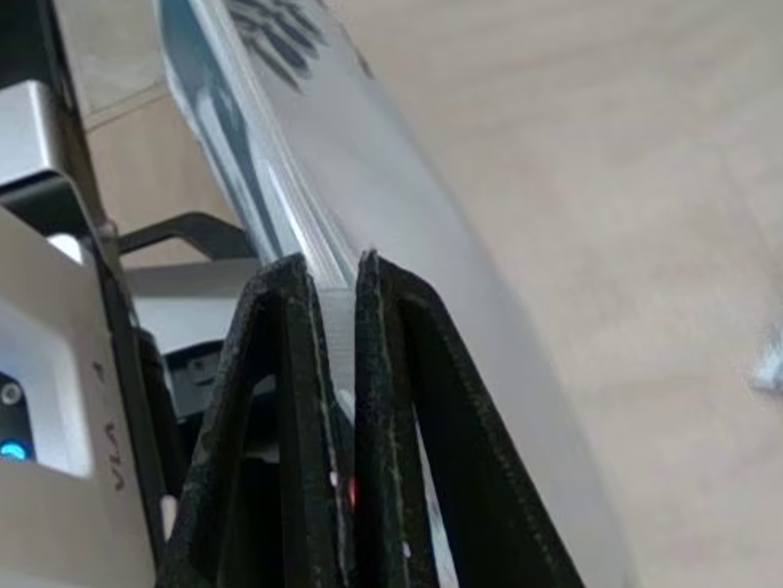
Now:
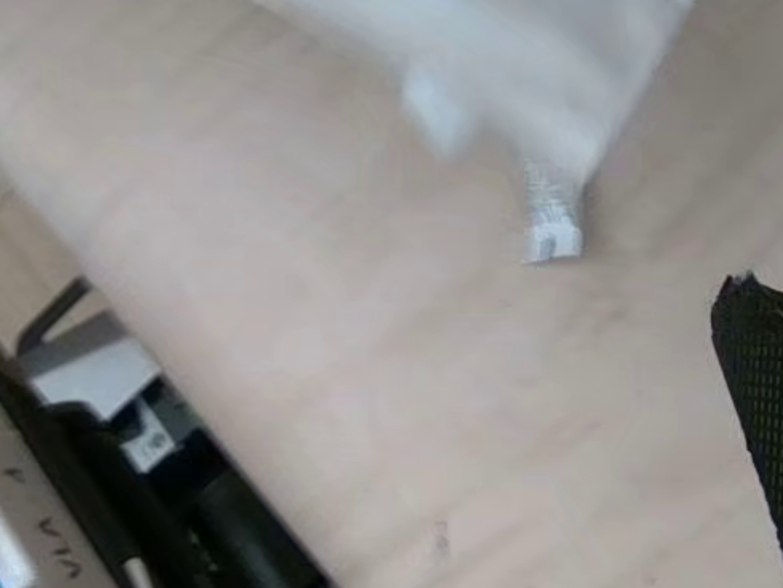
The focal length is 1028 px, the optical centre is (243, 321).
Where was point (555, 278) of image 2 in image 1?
[769, 407]
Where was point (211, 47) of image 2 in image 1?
[523, 65]
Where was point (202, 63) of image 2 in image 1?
[507, 75]
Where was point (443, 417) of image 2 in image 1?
[609, 485]
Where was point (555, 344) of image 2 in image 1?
[743, 464]
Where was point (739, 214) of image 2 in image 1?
out of view
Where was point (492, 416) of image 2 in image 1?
[657, 504]
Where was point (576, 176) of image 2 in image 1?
out of view
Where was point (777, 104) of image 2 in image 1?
out of view
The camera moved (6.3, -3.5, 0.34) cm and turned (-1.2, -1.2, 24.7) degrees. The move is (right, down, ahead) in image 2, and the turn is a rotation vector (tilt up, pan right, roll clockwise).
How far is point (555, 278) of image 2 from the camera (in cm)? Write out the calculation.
In image 1: (769, 407)
Lens distortion: small
With the camera's turn undone = (769, 407) rotated by (1.2, 1.2, -24.7) degrees = (779, 152)
Shift in x = 779 - 555 = 224 px
Pixels from centre = 779 - 243 = 536 px
Depth = (focal length * move right - pixels from centre * move ahead) / shift = (1028 * 6.3 - 536 * 0.34) / 224 = (6476.4 - 182.24) / 224 = 6294.16 / 224 = 28.1 cm
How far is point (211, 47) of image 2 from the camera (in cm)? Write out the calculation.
In image 1: (523, 65)
Lens distortion: small
With the camera's turn undone = (523, 65) rotated by (1.2, 1.2, -24.7) degrees = (408, -58)
Shift in x = 408 - 211 = 197 px
Pixels from centre = 408 - 243 = 165 px
Depth = (focal length * move right - pixels from centre * move ahead) / shift = (1028 * 6.3 - 165 * 0.34) / 197 = (6476.4 - 56.1) / 197 = 6420.3 / 197 = 32.6 cm
